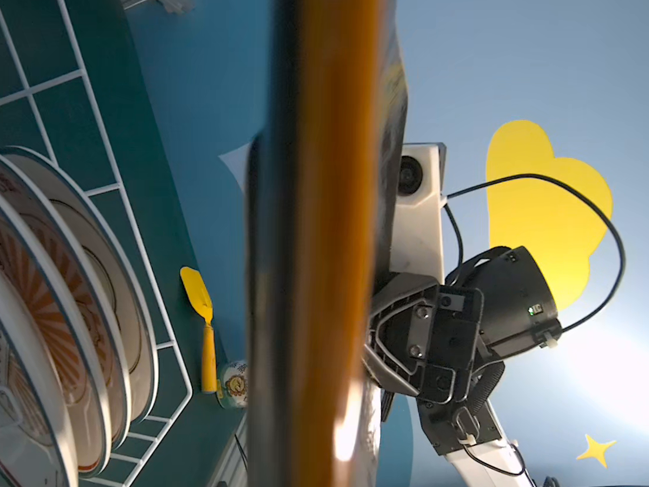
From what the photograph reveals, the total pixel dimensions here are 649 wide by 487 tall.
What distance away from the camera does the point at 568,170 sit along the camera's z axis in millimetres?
675

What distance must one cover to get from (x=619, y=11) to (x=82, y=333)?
29.66 inches

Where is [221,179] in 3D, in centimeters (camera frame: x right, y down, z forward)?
(-19.3, -10.4, 72.5)

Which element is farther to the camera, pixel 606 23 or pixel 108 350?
pixel 606 23

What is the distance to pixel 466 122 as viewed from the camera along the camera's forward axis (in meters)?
0.676

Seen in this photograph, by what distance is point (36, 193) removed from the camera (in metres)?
0.187

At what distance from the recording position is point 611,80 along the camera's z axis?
650 mm

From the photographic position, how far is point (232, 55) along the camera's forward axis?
0.686 metres

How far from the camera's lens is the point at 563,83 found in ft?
2.149

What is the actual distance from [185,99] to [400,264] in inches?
22.77

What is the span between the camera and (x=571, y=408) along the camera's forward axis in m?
0.742

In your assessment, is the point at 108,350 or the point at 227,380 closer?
the point at 108,350

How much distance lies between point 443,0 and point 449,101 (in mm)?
126

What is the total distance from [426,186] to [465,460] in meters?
0.240

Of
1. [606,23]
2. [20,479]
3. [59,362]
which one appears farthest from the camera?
[606,23]

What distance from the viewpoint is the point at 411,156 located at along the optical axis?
246mm

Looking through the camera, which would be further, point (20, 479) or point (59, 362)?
point (20, 479)

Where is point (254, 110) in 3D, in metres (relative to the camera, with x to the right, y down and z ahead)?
(-0.126, -0.205, 0.701)

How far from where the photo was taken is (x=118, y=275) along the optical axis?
20.8 centimetres

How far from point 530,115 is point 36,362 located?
70.2cm

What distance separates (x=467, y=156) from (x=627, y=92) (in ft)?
0.695

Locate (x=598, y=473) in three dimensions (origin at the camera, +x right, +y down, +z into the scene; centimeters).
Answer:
(51.4, 40.8, 76.0)

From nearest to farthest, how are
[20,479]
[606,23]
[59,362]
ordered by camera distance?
[59,362] < [20,479] < [606,23]
